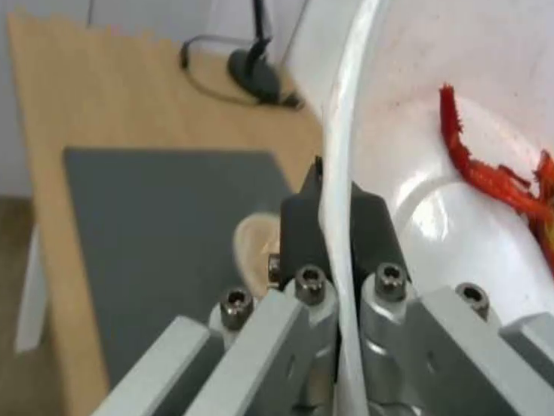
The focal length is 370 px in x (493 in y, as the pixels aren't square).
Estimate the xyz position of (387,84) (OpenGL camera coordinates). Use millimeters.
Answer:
(57, 48, -184)

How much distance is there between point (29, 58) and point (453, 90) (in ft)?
2.22

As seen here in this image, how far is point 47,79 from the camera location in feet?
2.02

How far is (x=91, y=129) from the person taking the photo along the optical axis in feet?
1.97

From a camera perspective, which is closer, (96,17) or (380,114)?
(380,114)

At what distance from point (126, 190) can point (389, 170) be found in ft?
1.56

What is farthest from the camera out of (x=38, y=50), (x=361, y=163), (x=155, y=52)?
(x=155, y=52)

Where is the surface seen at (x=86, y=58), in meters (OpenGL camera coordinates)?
(-0.356, 0.210, -0.691)

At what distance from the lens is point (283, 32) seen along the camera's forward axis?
1068mm

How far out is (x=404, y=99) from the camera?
19.3 cm

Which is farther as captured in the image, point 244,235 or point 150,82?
point 150,82

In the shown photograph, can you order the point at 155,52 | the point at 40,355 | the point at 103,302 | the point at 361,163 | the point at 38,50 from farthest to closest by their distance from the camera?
the point at 40,355, the point at 155,52, the point at 38,50, the point at 103,302, the point at 361,163

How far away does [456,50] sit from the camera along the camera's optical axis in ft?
0.62

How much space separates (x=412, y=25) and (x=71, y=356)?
0.43 meters

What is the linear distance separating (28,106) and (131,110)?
15.6cm

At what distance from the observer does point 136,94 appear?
2.298ft

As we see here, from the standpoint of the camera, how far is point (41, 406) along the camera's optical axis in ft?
3.48

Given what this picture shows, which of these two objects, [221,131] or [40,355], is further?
[40,355]

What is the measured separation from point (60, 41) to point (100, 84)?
10.1 cm

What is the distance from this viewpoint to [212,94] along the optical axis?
0.82 metres

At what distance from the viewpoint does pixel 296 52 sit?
106.7 centimetres

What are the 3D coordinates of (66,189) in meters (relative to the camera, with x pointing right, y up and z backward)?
(-0.293, 0.020, -0.522)

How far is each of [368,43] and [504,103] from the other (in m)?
0.13
